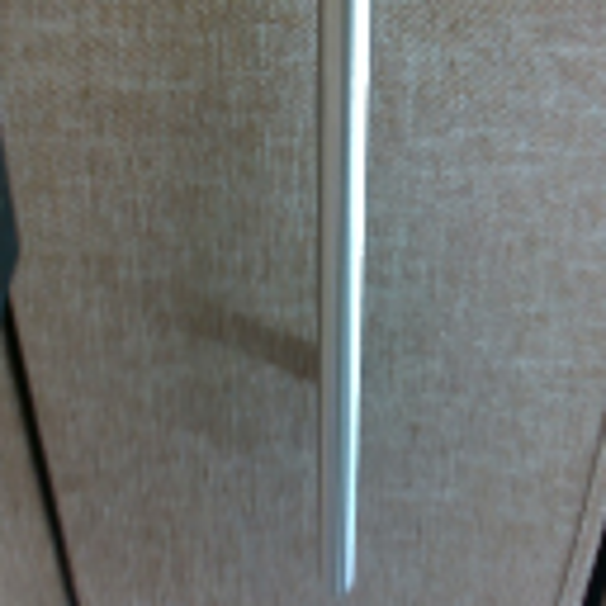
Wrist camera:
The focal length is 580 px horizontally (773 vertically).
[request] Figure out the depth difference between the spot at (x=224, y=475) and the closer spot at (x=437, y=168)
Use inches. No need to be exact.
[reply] It's 2 inches farther away.
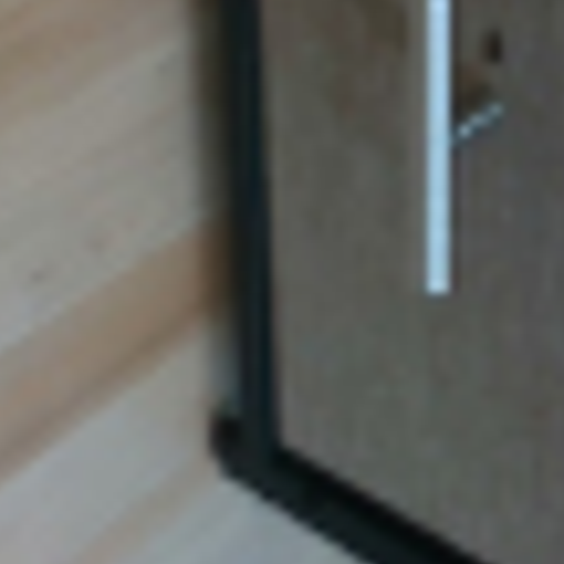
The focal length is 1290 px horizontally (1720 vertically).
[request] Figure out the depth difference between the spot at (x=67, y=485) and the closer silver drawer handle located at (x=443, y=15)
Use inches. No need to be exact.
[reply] It's 3 inches farther away.
